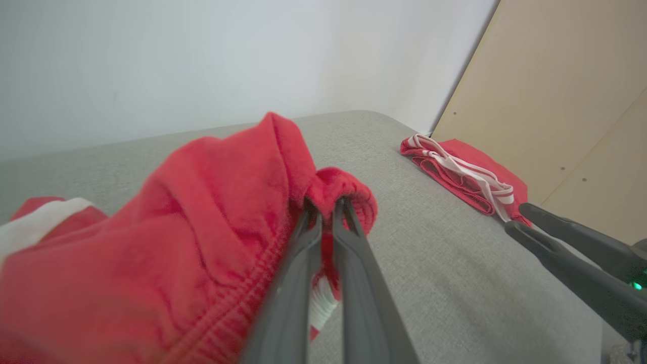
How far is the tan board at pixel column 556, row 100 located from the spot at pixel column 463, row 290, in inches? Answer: ~32.5 in
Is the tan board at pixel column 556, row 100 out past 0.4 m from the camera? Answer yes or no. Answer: Yes
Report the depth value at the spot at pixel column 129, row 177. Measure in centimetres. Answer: ~22.1 cm
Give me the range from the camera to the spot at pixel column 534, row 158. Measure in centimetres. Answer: ~79.1 cm
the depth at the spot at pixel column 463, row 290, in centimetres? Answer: ~22.9 cm
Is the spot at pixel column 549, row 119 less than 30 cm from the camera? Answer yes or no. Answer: No
